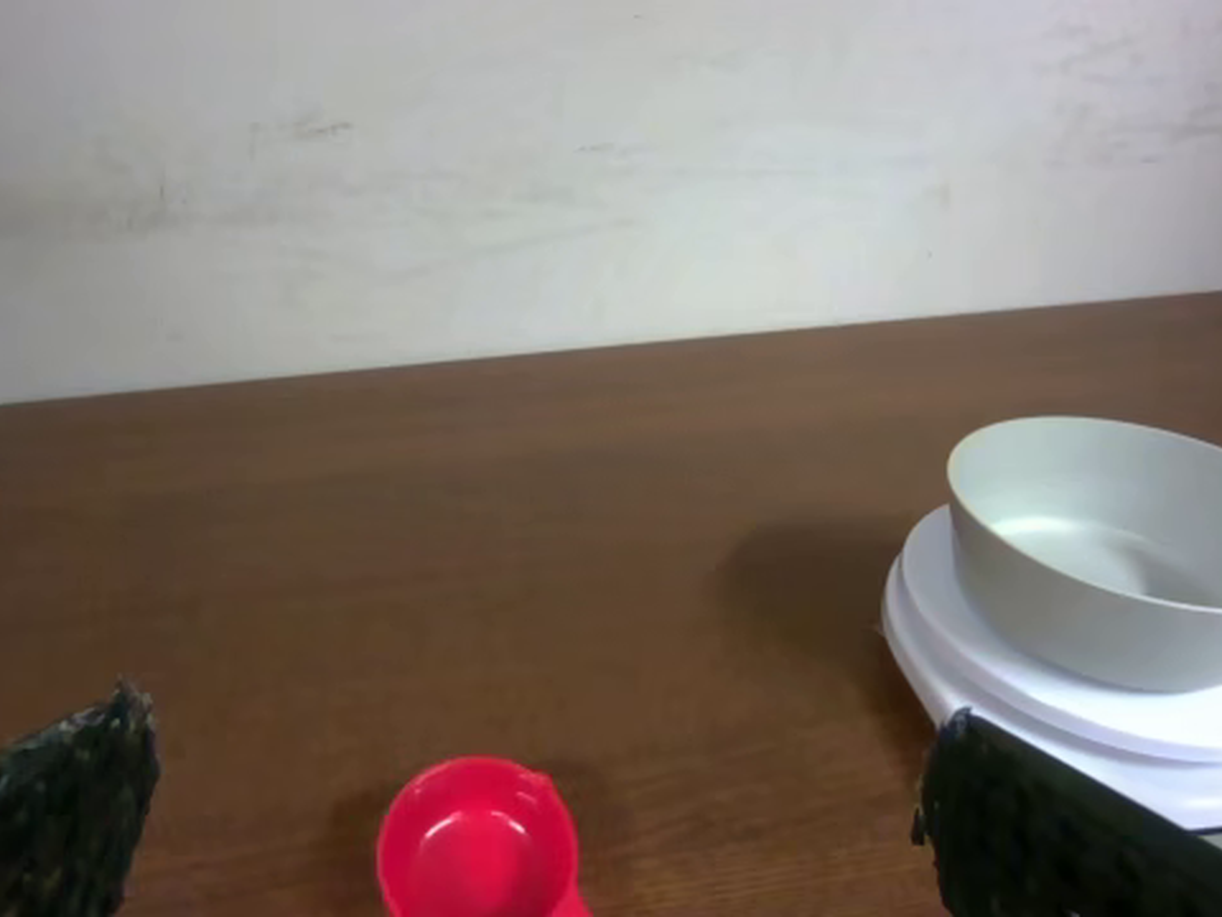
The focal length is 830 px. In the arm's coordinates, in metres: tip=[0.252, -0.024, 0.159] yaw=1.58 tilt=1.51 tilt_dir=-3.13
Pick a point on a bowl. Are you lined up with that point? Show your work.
Bowl: pixel (1154, 559)
Where the gripper would land if it went straight down: below the image
Offset right in the image ≈ 0.230 m
Offset up in the image ≈ 0.194 m
Image right, in the arm's axes = (cos(yaw), sin(yaw)) = (cos(1.58), sin(1.58)) = (-0.009, 1.000)
Image up, in the arm's axes = (-sin(yaw), cos(yaw)) = (-1.000, -0.009)
Move = offset right · image right + offset up · image up = 0.230 · (-0.009, 1.000) + 0.194 · (-1.000, -0.009) = (-0.196, 0.228) m
Target = tip + move = (0.252, -0.024) + (-0.196, 0.228) = (0.056, 0.204) m
Length of the move = √((-0.196)² + 0.228²) = 0.301 m
Lined up (within 0.02 m)? 0.301 ≥ 0.02, so no
